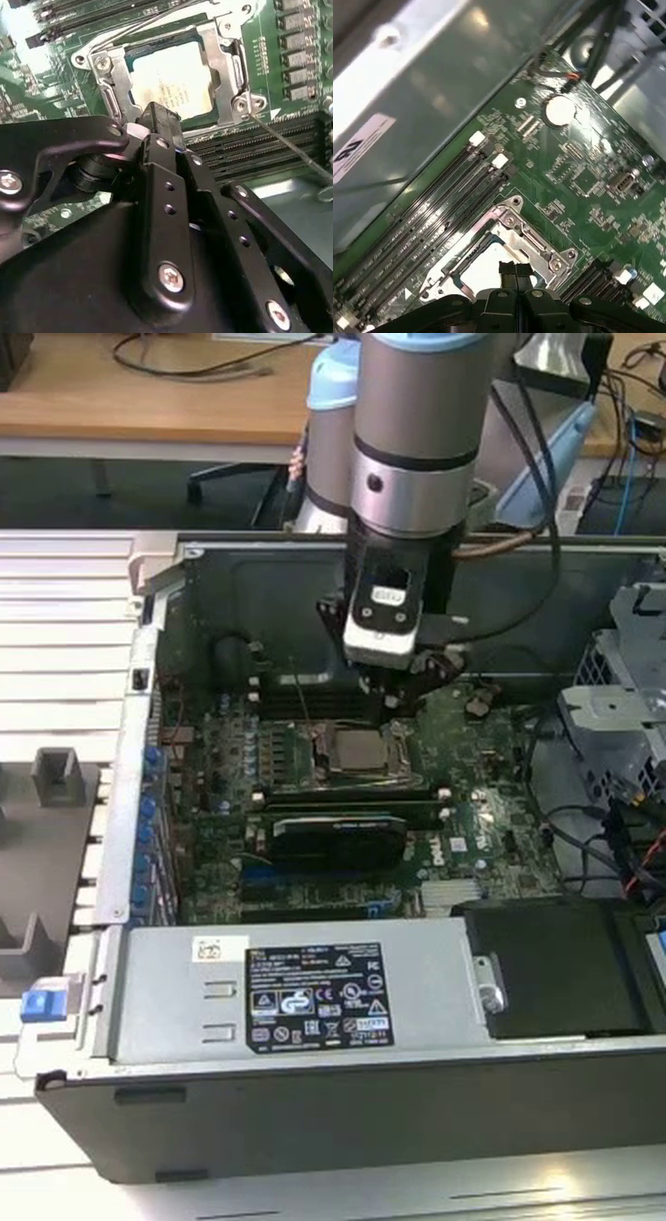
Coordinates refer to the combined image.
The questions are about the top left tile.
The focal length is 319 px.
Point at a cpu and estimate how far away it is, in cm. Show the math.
Position in the image: (174, 80)
Opposite edges: (132, 94), (210, 75)
Size in the image = √((210 - 132)² + (94 - 75)²) = 80 px
Actual size ≈ 4.5 cm
Depth = focal length × actual size / size in the image = 319 × 4.5 / 80 = 17.9 cm
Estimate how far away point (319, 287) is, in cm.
8.5
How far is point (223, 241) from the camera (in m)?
0.083
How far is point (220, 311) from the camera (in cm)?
6.9
